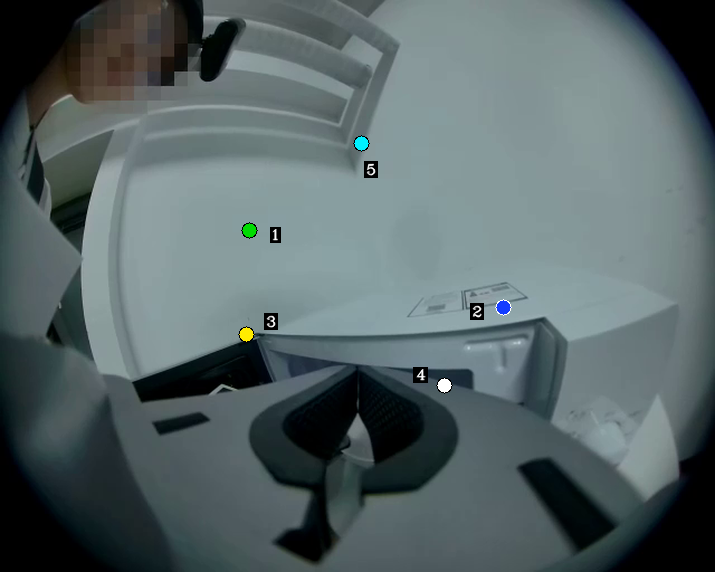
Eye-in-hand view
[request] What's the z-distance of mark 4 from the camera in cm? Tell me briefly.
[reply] Mark 4 sits about 7.5 cm away.
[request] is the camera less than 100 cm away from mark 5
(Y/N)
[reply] Y.
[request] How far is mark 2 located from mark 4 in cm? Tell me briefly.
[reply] Around 6.2 cm.
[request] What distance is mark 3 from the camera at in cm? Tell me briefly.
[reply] Estimated at 39.3 cm.
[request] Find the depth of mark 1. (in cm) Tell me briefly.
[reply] It's roughly 43.7 cm from the lens.
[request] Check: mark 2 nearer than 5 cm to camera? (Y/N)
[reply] N.
